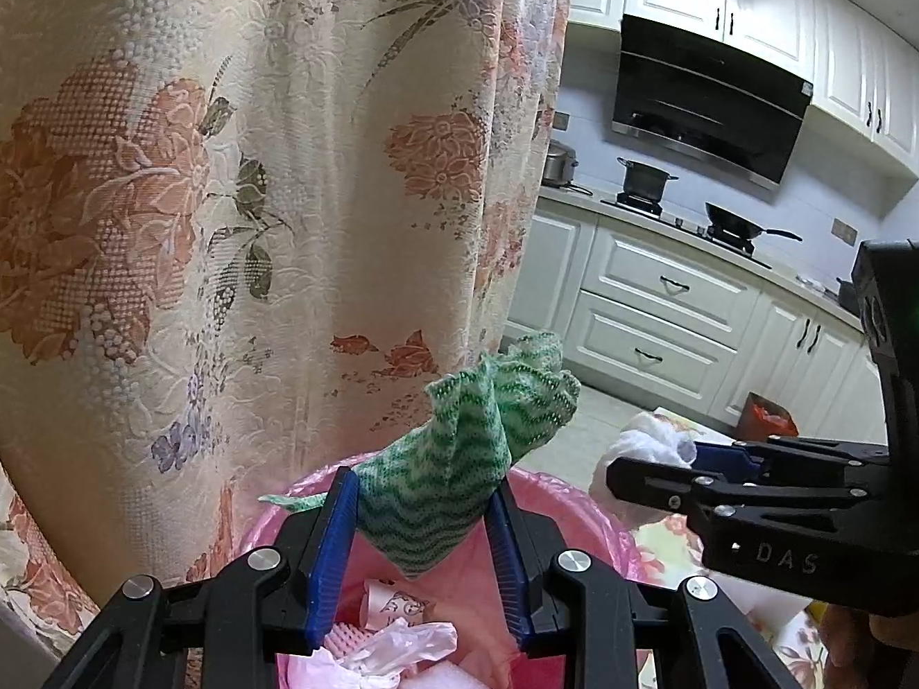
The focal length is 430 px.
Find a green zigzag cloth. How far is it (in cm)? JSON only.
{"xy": [426, 488], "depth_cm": 10.4}
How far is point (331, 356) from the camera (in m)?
0.296
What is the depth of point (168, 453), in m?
0.136
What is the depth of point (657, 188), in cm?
151.6
